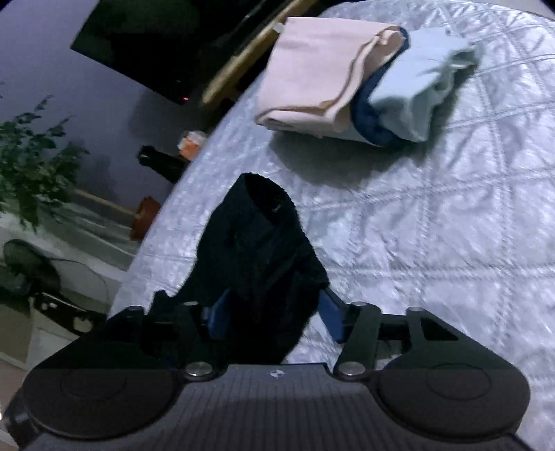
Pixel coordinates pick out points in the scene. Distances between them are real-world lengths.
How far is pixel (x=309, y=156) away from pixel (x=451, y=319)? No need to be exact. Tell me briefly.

roughly 0.18 m

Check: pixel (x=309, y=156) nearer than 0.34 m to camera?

Yes

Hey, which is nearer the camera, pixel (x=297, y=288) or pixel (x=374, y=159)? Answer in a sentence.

The closer one is pixel (x=297, y=288).

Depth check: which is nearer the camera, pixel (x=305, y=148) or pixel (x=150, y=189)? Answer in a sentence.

I'd say pixel (x=305, y=148).

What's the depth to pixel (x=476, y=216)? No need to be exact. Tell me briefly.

Around 0.10 m.

